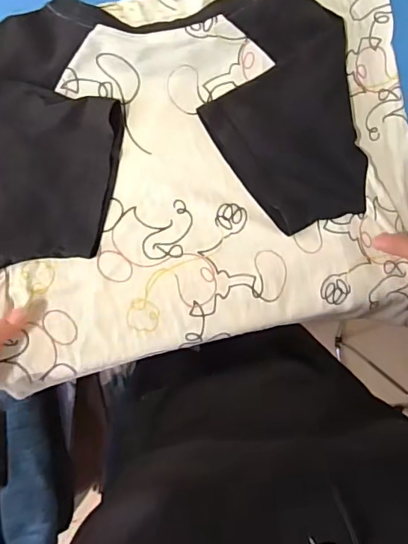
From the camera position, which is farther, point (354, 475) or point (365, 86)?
point (365, 86)

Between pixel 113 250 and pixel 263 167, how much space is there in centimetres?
18.0

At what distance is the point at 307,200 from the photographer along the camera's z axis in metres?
0.501

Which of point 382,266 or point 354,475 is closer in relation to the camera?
point 354,475

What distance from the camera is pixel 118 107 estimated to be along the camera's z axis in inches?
19.09

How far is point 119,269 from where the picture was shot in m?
0.524

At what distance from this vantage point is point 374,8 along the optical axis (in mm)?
488

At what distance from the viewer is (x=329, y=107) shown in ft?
1.595

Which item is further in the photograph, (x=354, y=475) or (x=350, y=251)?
(x=350, y=251)

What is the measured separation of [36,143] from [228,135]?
192 millimetres

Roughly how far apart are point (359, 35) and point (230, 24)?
0.490 ft

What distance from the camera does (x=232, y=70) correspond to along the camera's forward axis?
0.497 meters

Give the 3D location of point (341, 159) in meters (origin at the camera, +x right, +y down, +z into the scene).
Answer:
(0.147, -0.121, 0.491)

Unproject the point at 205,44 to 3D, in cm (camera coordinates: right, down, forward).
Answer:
(0.0, -24.2, 48.5)

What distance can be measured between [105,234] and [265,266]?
0.171 metres

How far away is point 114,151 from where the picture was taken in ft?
1.662

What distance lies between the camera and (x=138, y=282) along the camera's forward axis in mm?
526

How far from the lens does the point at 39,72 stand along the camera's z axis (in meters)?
0.496

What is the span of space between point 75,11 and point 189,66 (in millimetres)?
127

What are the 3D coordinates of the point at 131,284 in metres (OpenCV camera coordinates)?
(-0.073, 0.010, 0.526)

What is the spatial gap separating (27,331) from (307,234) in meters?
0.303
